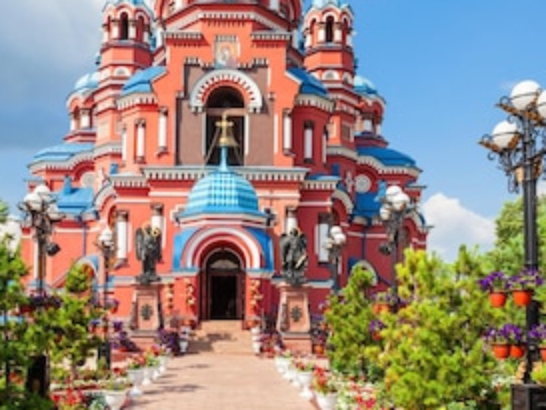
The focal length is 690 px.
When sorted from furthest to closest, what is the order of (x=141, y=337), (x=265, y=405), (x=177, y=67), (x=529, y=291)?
(x=177, y=67)
(x=141, y=337)
(x=265, y=405)
(x=529, y=291)

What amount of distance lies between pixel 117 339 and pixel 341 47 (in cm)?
2556

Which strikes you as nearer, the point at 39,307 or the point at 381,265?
the point at 39,307

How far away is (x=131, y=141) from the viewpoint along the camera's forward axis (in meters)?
31.9

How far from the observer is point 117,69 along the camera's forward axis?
132 feet

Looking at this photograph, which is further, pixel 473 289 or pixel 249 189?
pixel 249 189

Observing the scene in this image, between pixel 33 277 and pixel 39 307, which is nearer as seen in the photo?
pixel 39 307

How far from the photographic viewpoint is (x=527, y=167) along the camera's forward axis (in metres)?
10.1

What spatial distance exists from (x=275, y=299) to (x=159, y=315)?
202 inches

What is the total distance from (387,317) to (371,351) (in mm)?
3126

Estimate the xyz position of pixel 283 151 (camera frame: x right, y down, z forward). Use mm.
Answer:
(407, -2423, 30731)

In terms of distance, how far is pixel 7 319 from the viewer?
12.4 meters

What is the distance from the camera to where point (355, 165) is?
38860 millimetres

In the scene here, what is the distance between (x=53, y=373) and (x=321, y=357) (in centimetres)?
969

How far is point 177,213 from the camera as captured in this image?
28963 millimetres

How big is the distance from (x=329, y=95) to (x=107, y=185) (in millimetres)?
12504

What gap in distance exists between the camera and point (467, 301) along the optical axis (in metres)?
11.4

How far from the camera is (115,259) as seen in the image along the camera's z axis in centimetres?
3013

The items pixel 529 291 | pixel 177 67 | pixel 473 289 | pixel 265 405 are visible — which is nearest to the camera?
pixel 529 291

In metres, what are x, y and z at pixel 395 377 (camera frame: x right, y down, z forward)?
(1.98, 2.81, 11.60)

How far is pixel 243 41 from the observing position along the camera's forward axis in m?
31.4

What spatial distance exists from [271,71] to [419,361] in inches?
872

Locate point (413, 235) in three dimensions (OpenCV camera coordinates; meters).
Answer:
(8.14, 1.72, 41.22)
